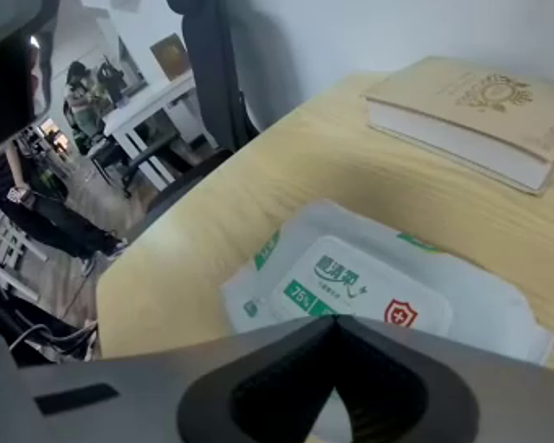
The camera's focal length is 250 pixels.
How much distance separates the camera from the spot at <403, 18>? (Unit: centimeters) In camera coordinates, the spot at <403, 18> has a depth of 27.5 cm.
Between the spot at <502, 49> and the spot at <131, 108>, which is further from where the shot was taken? Ranking the spot at <131, 108> and the spot at <502, 49> by depth, the farther comes out as the spot at <131, 108>.
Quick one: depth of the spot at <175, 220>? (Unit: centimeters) The distance from the camera to the spot at <175, 220> is 36.3 cm.
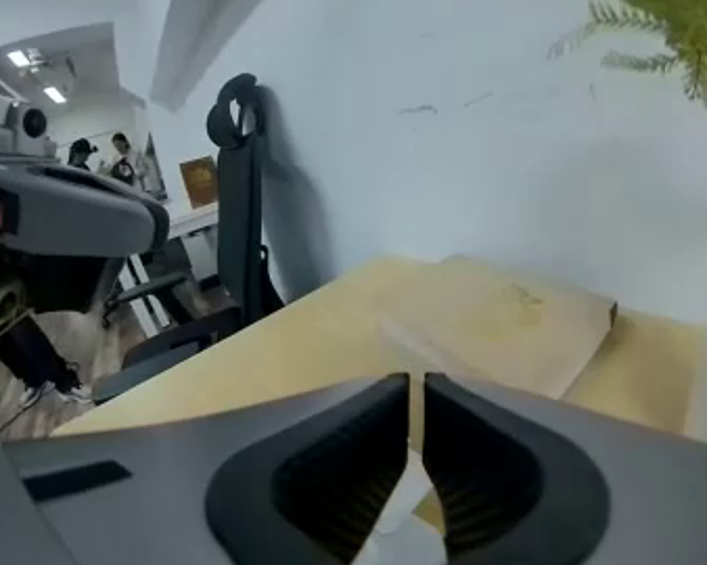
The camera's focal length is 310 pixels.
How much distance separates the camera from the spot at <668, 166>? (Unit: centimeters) In camera coordinates, the spot at <668, 166> has a depth of 18.5 cm.
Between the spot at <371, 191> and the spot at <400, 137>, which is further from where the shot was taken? Ranking the spot at <400, 137> and the spot at <371, 191> by depth, the farther comes out as the spot at <371, 191>.
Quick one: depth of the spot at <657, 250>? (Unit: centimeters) The distance from the camera to the spot at <657, 250> is 22.5 cm.
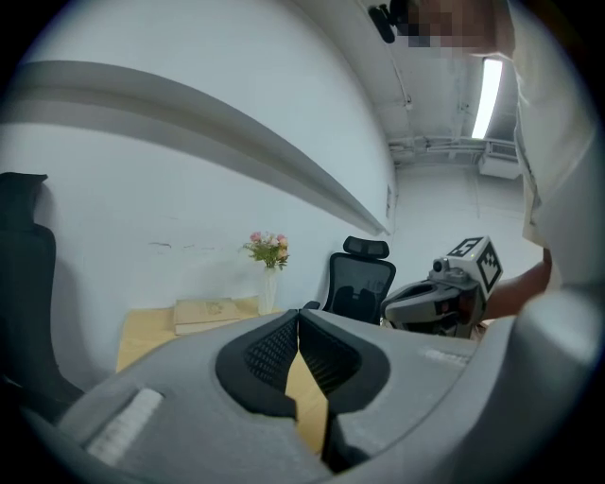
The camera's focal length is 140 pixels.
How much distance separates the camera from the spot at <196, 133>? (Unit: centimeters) In camera coordinates, the spot at <196, 133> has a depth of 40.0 cm.
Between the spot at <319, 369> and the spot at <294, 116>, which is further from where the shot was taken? Ranking the spot at <294, 116> and the spot at <319, 369> by depth, the farther comes out as the spot at <294, 116>.
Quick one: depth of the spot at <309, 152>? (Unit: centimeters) The distance from the camera to the spot at <309, 152> is 64.6 cm.
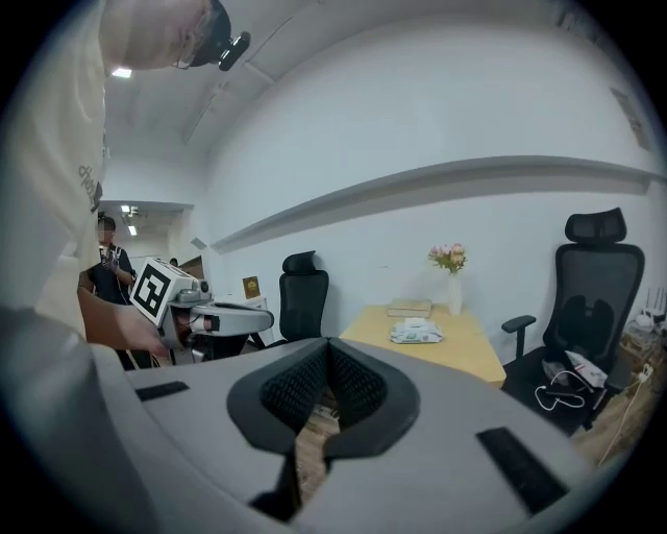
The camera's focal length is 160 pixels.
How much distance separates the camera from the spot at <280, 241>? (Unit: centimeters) In camera coordinates, the spot at <280, 241> has a depth of 142.9 cm.
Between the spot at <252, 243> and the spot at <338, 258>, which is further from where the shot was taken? Ranking the spot at <338, 258> and the spot at <252, 243> by depth, the farther comes out as the spot at <252, 243>.
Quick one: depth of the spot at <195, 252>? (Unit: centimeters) The distance from the camera to the spot at <195, 252> is 241.9 cm.
